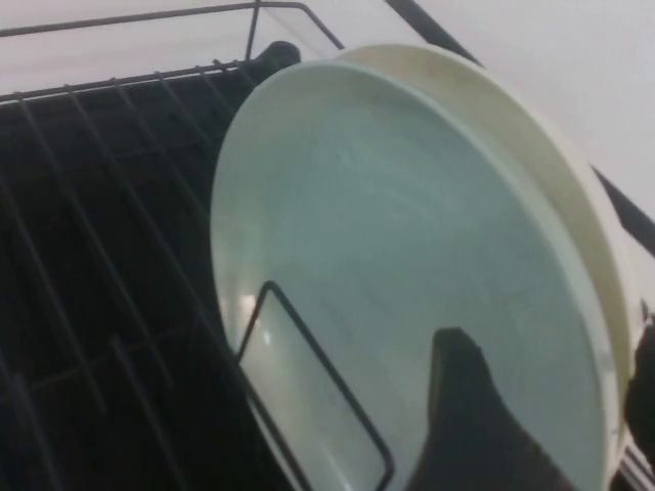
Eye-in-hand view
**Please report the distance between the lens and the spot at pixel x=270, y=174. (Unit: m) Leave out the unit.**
0.240

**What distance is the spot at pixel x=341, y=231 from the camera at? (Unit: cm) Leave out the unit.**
22.7

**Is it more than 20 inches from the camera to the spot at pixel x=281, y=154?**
Nope.

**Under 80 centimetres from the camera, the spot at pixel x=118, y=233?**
Yep.

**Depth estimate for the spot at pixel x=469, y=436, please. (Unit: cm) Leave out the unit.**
7.1

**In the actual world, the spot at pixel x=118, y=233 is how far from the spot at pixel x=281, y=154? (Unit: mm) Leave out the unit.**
148

